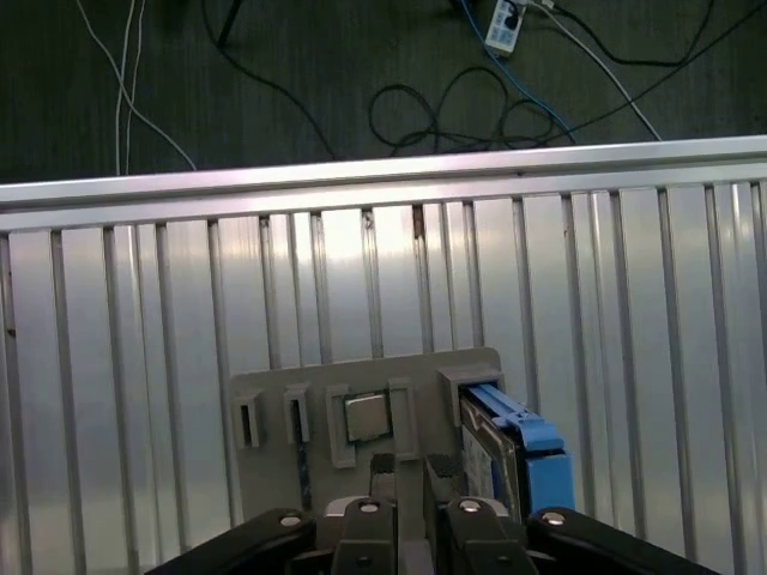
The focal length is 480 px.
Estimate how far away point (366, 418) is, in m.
0.353
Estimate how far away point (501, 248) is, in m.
0.377
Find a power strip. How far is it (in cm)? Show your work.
Position in the image: (501, 36)
Opposite edges: (492, 20), (519, 28)
Size in the image = sqrt((519 - 492)**2 + (28 - 20)**2) = 28 px
Physical size ~ 7.4 cm
Depth = focal length * physical size / size in the image = 480 * 7.4 / 28 = 126.9 cm
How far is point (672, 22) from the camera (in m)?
1.261
